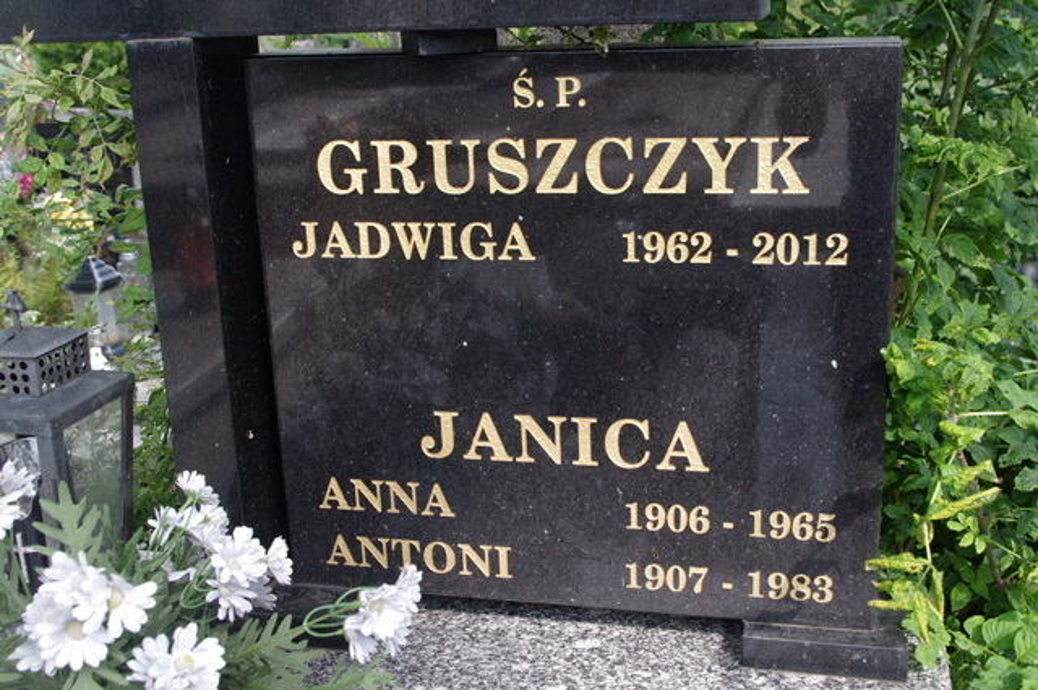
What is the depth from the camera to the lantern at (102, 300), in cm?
260.0
